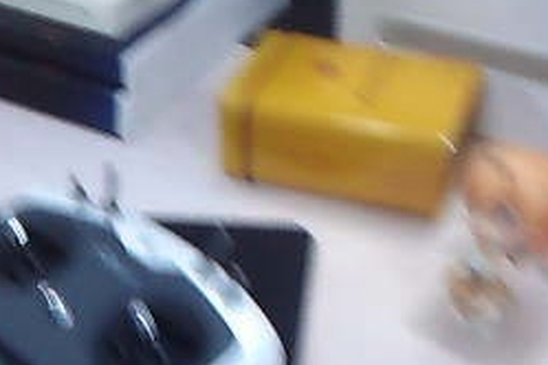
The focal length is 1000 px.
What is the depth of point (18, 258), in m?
0.457
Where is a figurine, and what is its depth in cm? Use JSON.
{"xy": [527, 203], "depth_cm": 44.0}
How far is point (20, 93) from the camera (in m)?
0.646
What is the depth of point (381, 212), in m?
0.572
